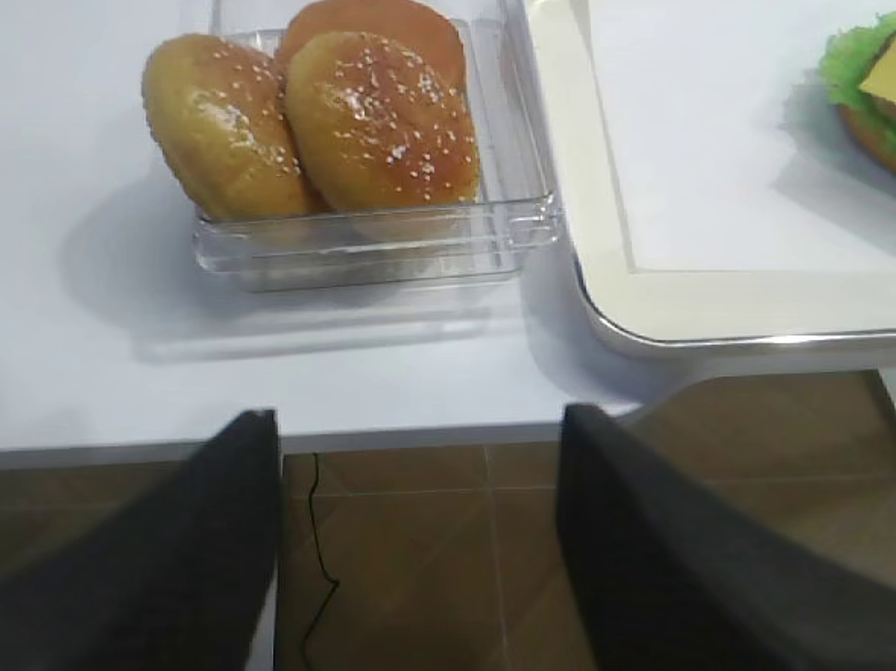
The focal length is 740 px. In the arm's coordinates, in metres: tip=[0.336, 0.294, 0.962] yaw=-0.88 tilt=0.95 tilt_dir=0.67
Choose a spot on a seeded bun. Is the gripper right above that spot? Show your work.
Seeded bun: at (377, 122)
Spot straight below the gripper: (397, 639)
Error right in the picture ≈ -0.009 m
Error up in the picture ≈ 0.166 m
Picture right, in the arm's axes = (cos(yaw), sin(yaw)) = (cos(-0.88), sin(-0.88)) = (0.637, -0.771)
Picture up, in the arm's axes = (-sin(yaw), cos(yaw)) = (0.771, 0.637)
Move = error right × picture right + error up × picture up = -0.009 × (0.637, -0.771) + 0.166 × (0.771, 0.637) = (0.122, 0.113) m
Target = tip + move = (0.336, 0.294) + (0.122, 0.113) = (0.458, 0.407) m
Distance to move = √(0.122² + 0.113²) = 0.166 m
Lined up (within 0.02 m)? 0.166 ≥ 0.02, so no
